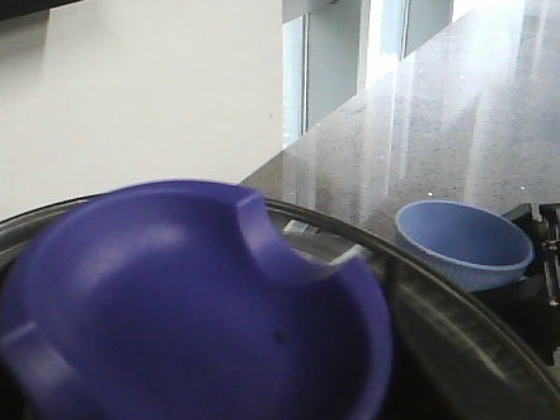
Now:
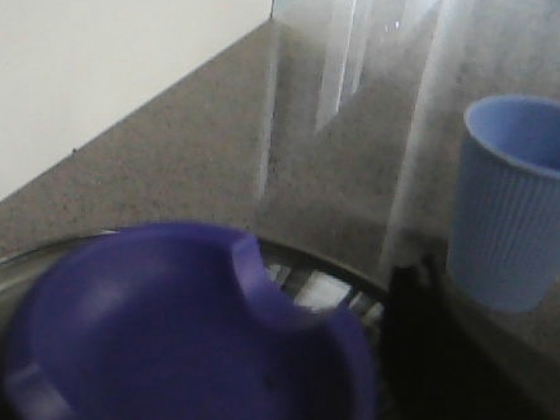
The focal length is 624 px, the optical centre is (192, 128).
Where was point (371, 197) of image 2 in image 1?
hidden
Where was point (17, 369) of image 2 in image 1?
on the gripper
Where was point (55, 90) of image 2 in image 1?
hidden
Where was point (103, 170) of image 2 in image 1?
hidden
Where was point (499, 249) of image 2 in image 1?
hidden
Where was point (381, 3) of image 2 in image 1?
[382, 133]
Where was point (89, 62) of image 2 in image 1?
hidden
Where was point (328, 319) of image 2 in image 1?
on the gripper
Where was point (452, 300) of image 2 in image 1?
on the gripper
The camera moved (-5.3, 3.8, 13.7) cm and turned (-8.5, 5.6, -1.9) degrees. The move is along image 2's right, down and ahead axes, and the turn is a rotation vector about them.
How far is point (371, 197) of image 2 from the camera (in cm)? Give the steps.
Match in image 1: hidden, so can't triangulate
Depth ≈ 46.8 cm
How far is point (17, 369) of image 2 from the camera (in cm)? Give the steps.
Match in image 1: it moves with the camera, so can't triangulate
Depth ≈ 9.4 cm
